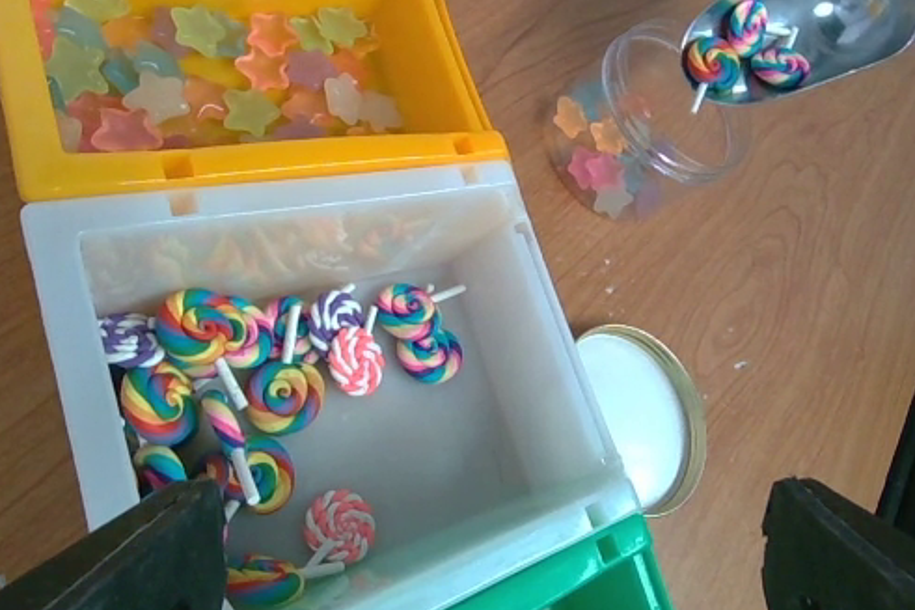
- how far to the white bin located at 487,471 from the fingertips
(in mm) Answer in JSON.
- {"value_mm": 195}
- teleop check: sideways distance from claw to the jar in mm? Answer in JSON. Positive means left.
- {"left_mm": -62}
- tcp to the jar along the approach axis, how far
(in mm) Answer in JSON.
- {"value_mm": 255}
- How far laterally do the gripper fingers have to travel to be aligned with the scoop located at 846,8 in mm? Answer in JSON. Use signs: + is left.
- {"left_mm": -168}
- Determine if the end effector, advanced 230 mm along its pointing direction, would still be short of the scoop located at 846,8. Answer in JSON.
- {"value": true}
